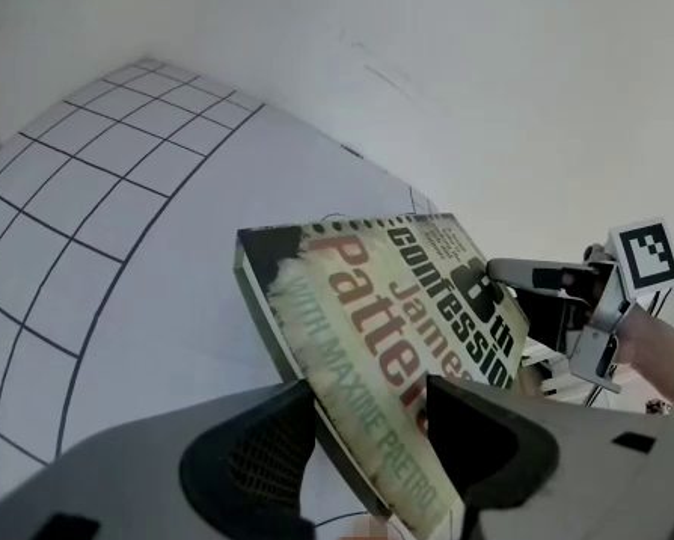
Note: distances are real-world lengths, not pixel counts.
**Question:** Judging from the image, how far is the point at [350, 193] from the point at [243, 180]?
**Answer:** Just about 14.1 centimeters.

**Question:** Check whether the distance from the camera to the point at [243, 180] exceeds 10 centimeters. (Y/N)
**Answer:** Y

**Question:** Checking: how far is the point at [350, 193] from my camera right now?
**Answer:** About 30.2 centimeters from the camera.

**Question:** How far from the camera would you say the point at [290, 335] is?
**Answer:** Roughly 9.1 centimeters from the viewpoint.

